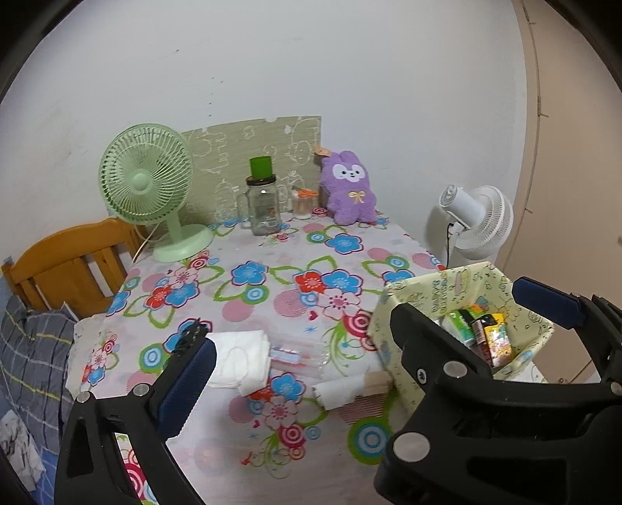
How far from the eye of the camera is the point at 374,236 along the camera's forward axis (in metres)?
0.55

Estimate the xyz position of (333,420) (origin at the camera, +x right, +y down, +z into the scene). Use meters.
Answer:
(0.021, 0.161, 0.222)

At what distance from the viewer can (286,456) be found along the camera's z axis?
188 millimetres

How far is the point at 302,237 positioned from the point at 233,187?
25.9cm

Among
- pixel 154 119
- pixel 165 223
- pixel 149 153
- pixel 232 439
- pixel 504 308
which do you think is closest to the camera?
pixel 232 439

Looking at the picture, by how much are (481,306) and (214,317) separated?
41.7cm

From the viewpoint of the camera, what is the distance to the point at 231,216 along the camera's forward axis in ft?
2.17

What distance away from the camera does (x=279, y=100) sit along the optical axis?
1.671ft

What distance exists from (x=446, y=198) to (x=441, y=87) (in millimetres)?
413

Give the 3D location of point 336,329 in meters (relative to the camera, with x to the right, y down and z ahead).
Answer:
(0.033, 0.082, 0.330)

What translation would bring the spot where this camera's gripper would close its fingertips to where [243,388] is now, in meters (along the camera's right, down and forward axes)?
(-0.077, 0.094, 0.104)

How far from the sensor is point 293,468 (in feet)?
0.58

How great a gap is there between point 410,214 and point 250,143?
0.60 m

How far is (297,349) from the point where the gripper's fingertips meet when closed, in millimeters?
160

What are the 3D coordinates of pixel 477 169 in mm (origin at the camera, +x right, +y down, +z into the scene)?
(698, -433, 777)

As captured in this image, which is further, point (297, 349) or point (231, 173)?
point (231, 173)

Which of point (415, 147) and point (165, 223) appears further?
point (415, 147)

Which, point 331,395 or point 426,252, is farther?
point 426,252

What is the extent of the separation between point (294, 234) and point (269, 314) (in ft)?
0.86

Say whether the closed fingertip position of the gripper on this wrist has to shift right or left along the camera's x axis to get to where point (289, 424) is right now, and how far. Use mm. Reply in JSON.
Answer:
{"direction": "left", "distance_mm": 26}

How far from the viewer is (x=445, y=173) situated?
2.474ft

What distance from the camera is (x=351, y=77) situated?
507mm

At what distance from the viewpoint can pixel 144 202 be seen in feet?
1.20

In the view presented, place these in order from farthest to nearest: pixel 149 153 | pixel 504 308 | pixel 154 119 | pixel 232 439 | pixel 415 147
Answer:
pixel 415 147, pixel 154 119, pixel 149 153, pixel 504 308, pixel 232 439

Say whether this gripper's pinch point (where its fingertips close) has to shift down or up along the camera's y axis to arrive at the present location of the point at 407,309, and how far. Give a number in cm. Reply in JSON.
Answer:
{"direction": "up", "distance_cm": 2.0}

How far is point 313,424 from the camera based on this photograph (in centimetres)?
22.0

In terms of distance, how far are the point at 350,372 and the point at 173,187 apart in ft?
1.43
